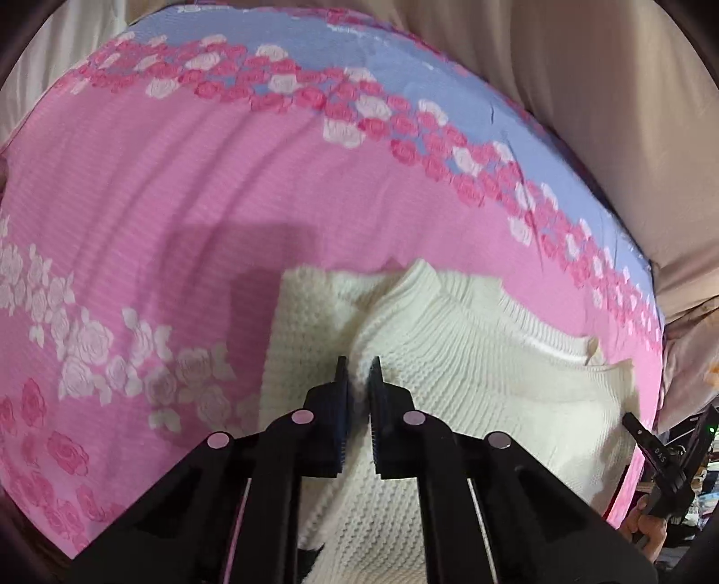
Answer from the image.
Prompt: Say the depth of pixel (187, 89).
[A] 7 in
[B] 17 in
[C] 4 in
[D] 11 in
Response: A

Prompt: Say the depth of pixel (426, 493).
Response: 2 in.

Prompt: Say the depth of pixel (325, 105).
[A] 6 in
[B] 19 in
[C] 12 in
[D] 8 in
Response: D

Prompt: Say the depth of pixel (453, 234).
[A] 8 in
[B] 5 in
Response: A

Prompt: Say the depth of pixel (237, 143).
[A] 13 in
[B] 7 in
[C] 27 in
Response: B

